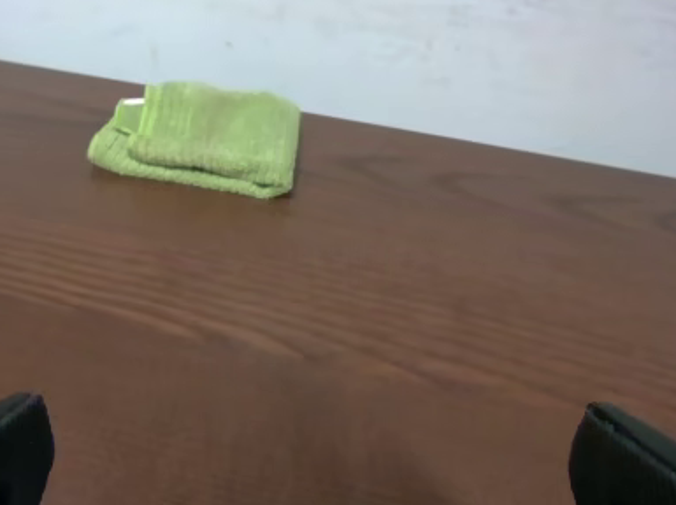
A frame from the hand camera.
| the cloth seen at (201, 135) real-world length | 0.16 m. |
